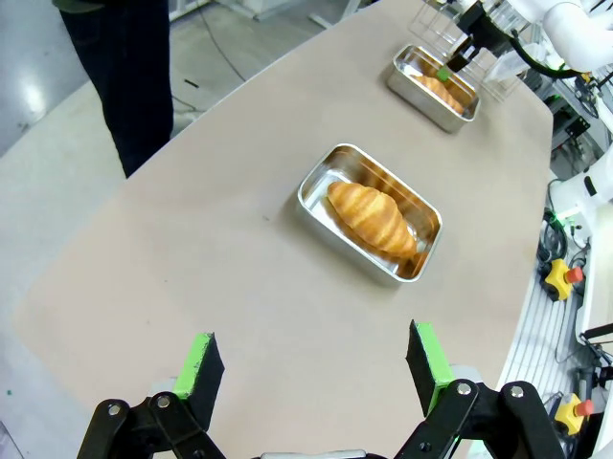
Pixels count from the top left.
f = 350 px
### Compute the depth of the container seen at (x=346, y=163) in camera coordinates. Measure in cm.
46.5cm.

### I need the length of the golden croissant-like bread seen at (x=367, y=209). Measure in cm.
13.9cm.

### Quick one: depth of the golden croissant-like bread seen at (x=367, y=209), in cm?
43.9cm.

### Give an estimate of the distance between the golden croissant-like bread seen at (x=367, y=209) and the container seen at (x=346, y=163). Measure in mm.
75mm.

